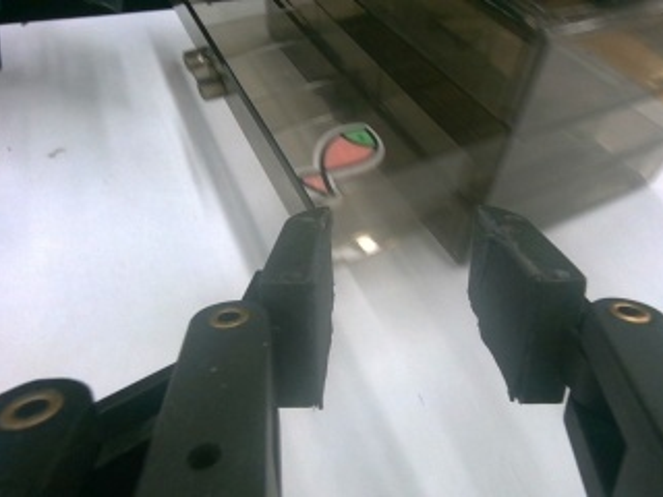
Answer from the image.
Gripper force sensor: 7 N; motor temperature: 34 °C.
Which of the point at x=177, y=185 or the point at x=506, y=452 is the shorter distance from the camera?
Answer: point at x=506, y=452
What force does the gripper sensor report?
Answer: The gripper sensor reports a force of 7 N.
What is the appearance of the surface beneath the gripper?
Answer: A plain white surface
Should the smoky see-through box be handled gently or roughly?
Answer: Gently
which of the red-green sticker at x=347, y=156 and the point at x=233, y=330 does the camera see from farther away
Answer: red-green sticker at x=347, y=156
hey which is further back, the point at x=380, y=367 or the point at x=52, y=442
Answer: point at x=380, y=367
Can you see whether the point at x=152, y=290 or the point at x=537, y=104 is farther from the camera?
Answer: point at x=152, y=290
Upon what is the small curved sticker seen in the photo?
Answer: On the transparent panel
